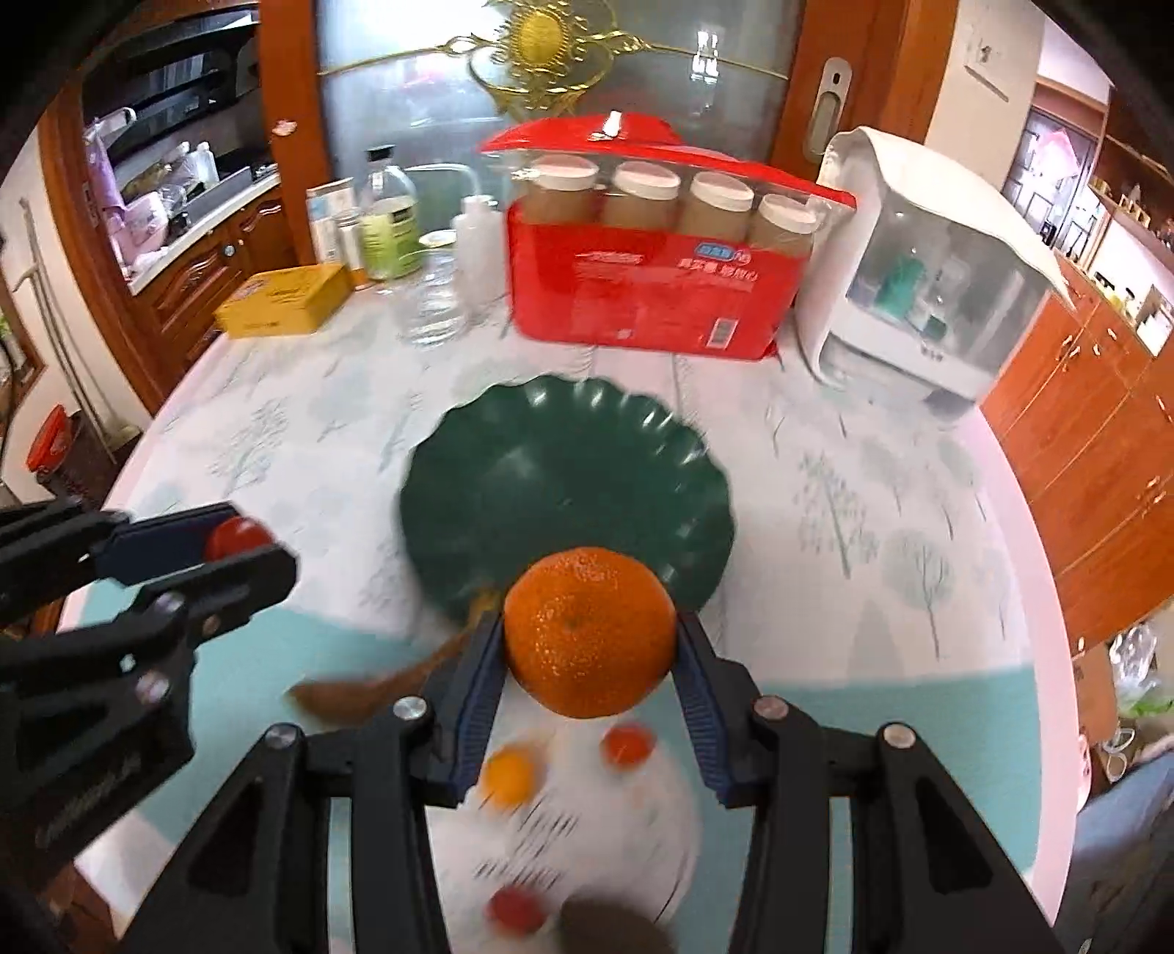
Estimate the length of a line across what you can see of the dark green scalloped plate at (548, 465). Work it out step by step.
Real span ~ 24.2 cm
Edges: (400, 504), (727, 487)
Span in the image = sqrt((727 - 400)**2 + (504 - 487)**2) = 327 px
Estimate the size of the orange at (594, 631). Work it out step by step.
Real span ~ 4.2 cm
Edges: (504, 637), (675, 627)
Span in the image = sqrt((675 - 504)**2 + (637 - 627)**2) = 171 px
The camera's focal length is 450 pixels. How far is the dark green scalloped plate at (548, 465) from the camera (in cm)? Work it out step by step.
Depth = focal length * real span / span in the image = 450 * 24.2 / 327 = 33.3 cm
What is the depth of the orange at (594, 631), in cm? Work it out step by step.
Depth = focal length * real span / span in the image = 450 * 4.2 / 171 = 11.1 cm
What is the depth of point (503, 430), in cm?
36.0
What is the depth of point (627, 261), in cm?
35.0
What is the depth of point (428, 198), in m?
0.43
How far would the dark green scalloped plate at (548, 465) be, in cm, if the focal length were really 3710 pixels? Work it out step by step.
Depth = focal length * real span / span in the image = 3710 * 24.2 / 327 = 274.6 cm
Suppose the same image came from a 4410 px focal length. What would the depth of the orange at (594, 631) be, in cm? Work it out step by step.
Depth = focal length * real span / span in the image = 4410 * 4.2 / 171 = 108.3 cm
